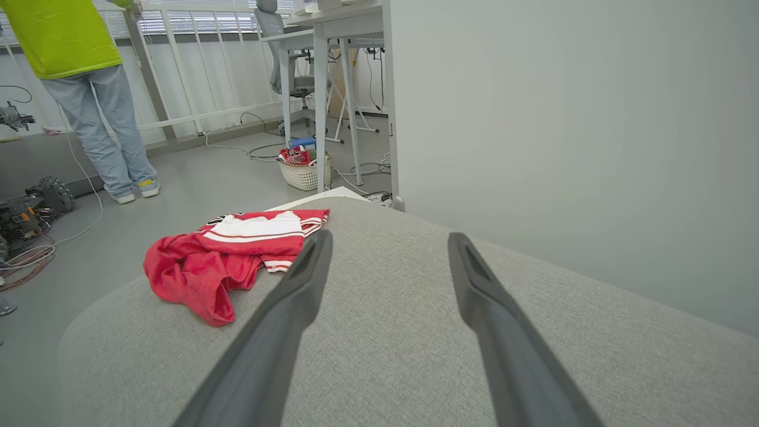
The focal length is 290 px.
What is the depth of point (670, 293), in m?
0.463
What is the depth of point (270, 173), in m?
1.890
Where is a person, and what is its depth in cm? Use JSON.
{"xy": [89, 89], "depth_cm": 132.3}
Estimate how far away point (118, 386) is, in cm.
28.1
